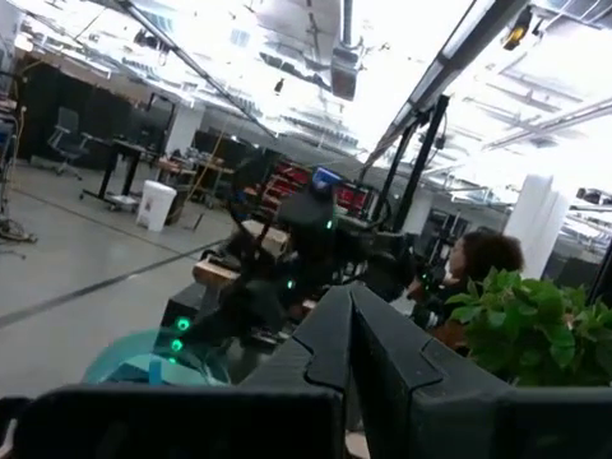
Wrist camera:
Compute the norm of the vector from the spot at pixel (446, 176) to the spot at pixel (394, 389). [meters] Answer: 5.557
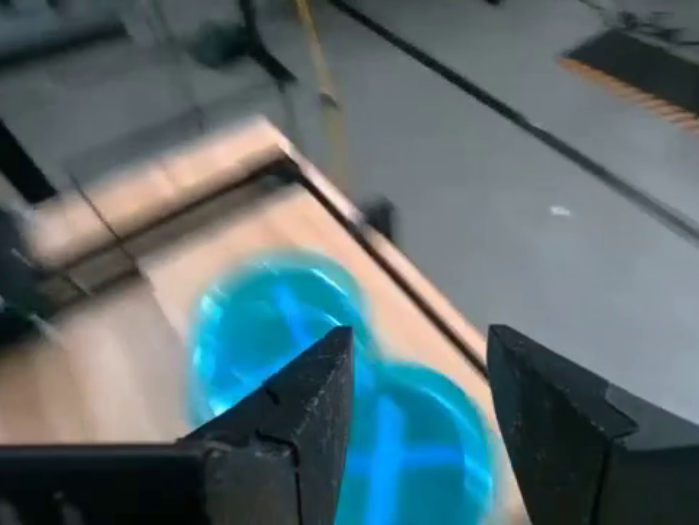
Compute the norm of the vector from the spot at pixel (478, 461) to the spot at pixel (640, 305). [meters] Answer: 1.392
